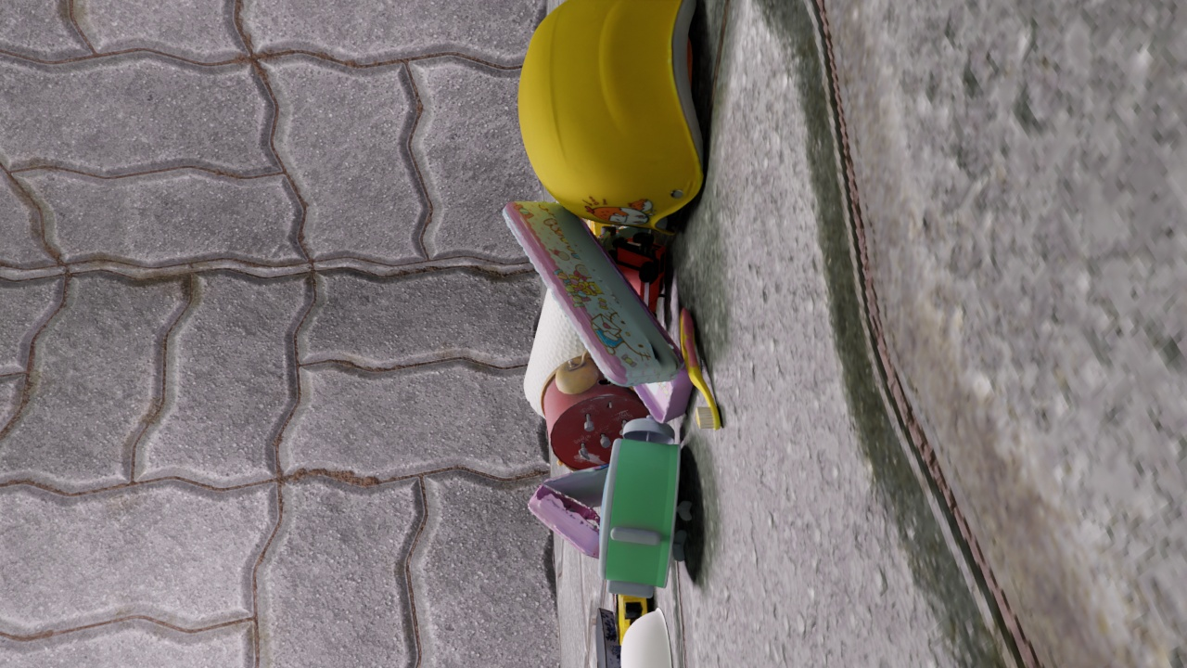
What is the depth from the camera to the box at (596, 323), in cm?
73.5
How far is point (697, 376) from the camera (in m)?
0.65
